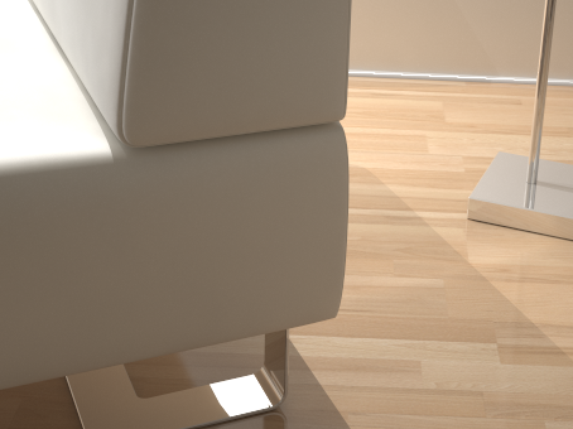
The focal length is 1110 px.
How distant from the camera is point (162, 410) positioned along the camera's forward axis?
3.85 feet

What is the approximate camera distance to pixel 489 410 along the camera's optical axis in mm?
1183

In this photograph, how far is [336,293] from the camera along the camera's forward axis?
0.97 metres

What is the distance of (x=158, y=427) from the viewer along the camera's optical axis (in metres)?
1.15

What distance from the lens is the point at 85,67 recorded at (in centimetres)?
90

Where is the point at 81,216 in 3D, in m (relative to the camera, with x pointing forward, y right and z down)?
(0.84, -0.15, 0.00)

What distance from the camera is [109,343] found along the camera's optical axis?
0.90 m

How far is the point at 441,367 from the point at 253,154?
47 centimetres

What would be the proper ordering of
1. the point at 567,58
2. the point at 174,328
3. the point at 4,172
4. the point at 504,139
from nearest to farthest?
the point at 4,172
the point at 174,328
the point at 504,139
the point at 567,58

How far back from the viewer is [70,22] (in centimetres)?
95

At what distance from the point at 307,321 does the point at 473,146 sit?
2.94ft

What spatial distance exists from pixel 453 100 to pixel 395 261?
61 centimetres

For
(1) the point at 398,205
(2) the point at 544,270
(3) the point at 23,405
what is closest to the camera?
(3) the point at 23,405

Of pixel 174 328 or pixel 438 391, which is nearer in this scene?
pixel 174 328

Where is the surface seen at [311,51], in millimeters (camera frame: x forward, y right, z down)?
(849, 19, -126)

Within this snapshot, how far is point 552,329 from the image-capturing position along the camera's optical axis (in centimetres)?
132

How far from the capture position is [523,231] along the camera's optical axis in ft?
5.05

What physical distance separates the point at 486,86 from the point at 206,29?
4.34ft

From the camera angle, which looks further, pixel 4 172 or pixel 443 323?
pixel 443 323

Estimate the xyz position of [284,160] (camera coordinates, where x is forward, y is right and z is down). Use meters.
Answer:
(0.89, 0.00, -0.04)

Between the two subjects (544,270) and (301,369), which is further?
(544,270)

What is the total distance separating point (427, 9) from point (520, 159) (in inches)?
18.7

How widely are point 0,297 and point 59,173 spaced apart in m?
0.10
